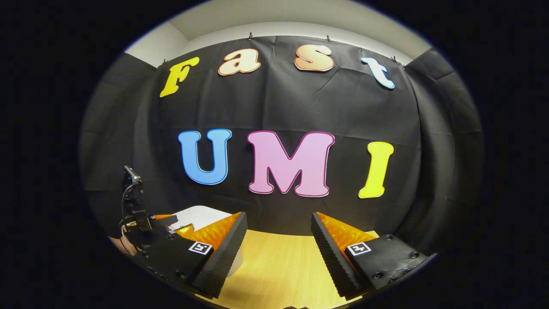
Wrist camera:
In this picture, how far from the camera is the spot at pixel (219, 113)?

roughly 0.578 m

Distance from the spot at pixel (251, 173) to the spot at pixel (370, 207)?

roughly 0.692 m

Tell me how far into the scene the spot at pixel (254, 201) sits, measured from the camera.

roughly 0.660 m

is the spot at pixel (353, 155) closer than 0.26 m to the camera
(yes/no)

no

How far into the scene is the spot at pixel (272, 213), counting from the camera?

roughly 0.661 m

